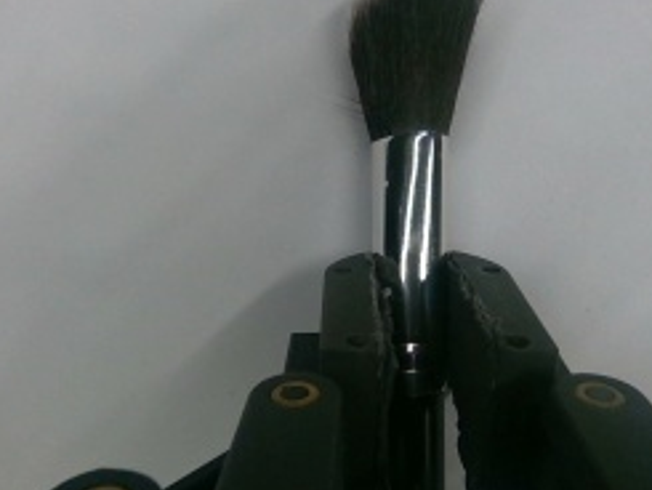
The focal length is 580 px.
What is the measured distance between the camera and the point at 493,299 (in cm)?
7.8

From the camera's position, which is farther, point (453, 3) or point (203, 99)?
point (203, 99)

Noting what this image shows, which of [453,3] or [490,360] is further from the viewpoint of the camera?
[453,3]

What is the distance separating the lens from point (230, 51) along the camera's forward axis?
4.84 inches

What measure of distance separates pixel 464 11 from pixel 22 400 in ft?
0.373

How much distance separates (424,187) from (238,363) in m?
0.053

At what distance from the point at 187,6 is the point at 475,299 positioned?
3.51 inches

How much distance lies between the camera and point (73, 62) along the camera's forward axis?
0.127 metres

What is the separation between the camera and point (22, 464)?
0.389 ft

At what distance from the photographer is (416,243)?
0.090 m

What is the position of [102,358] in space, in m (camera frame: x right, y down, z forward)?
(-0.045, 0.023, 0.119)

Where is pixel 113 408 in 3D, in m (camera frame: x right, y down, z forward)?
(-0.043, 0.033, 0.118)

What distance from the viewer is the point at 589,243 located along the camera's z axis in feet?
0.361

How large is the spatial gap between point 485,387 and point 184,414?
68 millimetres

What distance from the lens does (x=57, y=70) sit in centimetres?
12.7

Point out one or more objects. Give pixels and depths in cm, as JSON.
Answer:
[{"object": "brush", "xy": [411, 147], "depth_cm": 9.1}]

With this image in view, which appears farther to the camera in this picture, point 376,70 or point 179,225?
point 179,225

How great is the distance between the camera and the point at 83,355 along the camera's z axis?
0.393 ft
